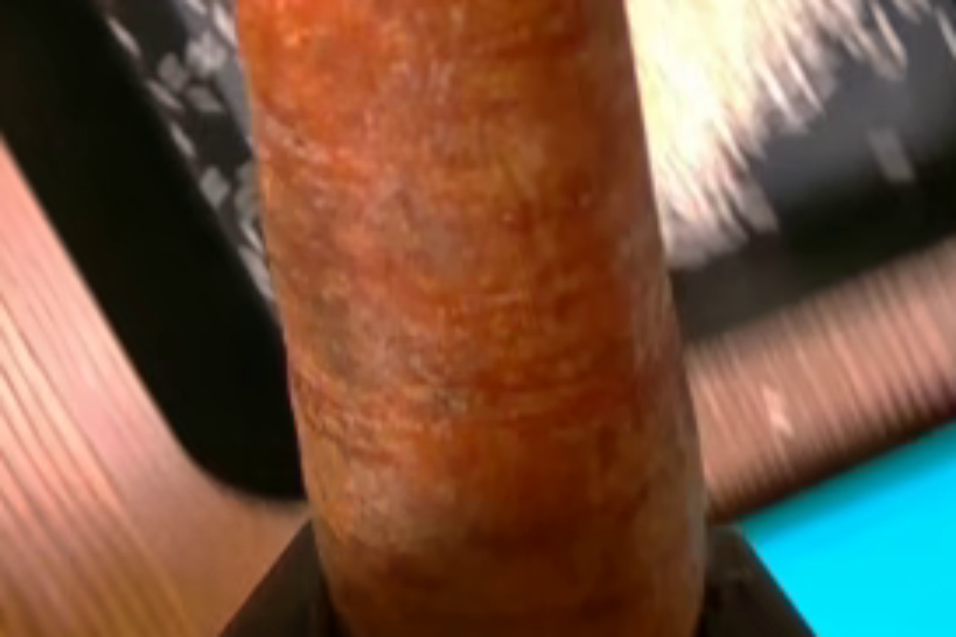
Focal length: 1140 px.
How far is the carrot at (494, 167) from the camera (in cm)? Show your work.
True size ~ 2.5 cm
Edge pixels: (260, 205), (641, 144)
Size in pixels = sqrt((641 - 260)**2 + (205 - 144)**2) = 386 px
Depth = focal length * true size / size in pixels = 1140 * 2.5 / 386 = 7.4 cm
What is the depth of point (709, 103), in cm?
23.0
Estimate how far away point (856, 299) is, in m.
0.240
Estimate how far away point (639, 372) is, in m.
0.074
